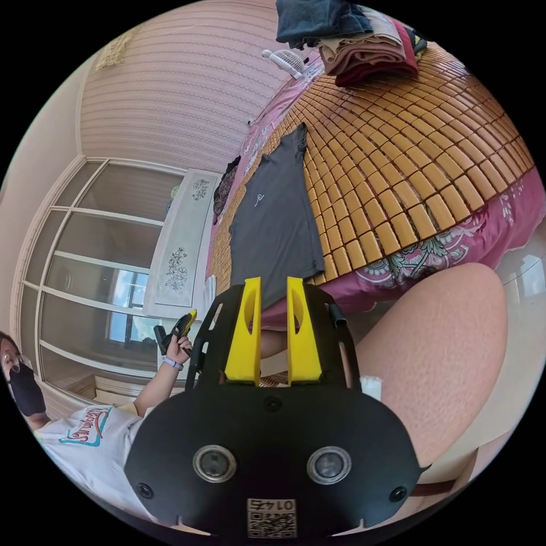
[INFO] farther target (the point at (x=146, y=366), the point at (x=354, y=242)): The point at (x=146, y=366).
[INFO] the point at (x=152, y=166) distance to camera: 1.337 meters.
[INFO] proximity winner the point at (x=227, y=262) vs the point at (x=353, y=307): The point at (x=353, y=307).
[INFO] estimated depth of the point at (x=315, y=245): 0.223 meters.
[INFO] the point at (x=204, y=174) distance from lens: 1.543 meters.
